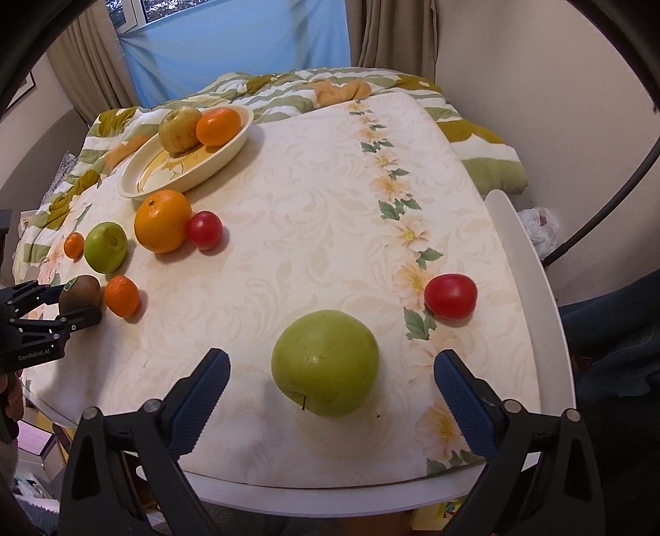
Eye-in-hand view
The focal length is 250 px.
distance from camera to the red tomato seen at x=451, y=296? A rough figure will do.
~14 centimetres
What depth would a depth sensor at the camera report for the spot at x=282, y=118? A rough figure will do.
~55 centimetres
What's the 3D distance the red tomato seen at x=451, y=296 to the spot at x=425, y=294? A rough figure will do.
~2 centimetres
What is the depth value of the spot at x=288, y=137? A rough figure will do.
~27 centimetres
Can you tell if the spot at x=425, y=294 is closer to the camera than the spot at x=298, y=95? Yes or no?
yes
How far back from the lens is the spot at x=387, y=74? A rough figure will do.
~81 centimetres
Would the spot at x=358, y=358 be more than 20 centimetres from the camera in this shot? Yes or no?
no
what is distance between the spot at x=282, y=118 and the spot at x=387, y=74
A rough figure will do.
~67 centimetres
